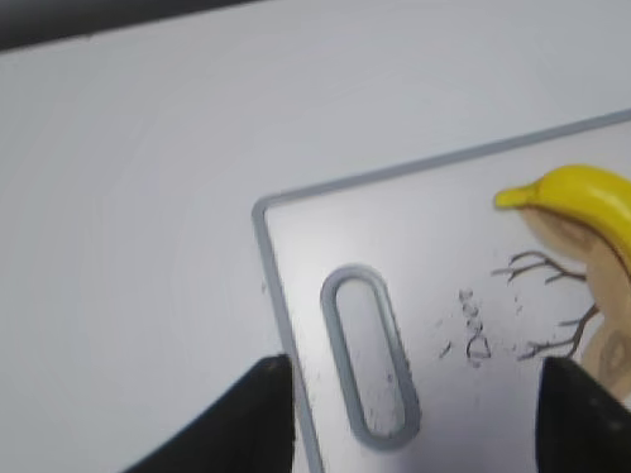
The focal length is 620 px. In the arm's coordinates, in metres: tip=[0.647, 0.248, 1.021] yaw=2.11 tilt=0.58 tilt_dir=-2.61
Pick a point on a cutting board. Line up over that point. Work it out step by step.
Cutting board: at (377, 244)
Where the gripper would land: (406, 388)
Gap right in the picture: about -0.019 m
Gap up in the picture: about 0.086 m
Picture right, in the arm's axes = (cos(yaw), sin(yaw)) = (cos(2.11), sin(2.11)) = (-0.513, 0.858)
Picture up, in the arm's axes = (-sin(yaw), cos(yaw)) = (-0.858, -0.513)
Move = gap right * picture right + gap up * picture up = -0.019 * (-0.513, 0.858) + 0.086 * (-0.858, -0.513) = (-0.064, -0.060) m
Target = tip + move = (0.647, 0.248) + (-0.064, -0.060) = (0.583, 0.188) m
Length of the move = sqrt((-0.064)^2 + (-0.060)^2) = 0.088 m
Lined up to begin with (within 0.02 m)? 0.088 >= 0.02, so no
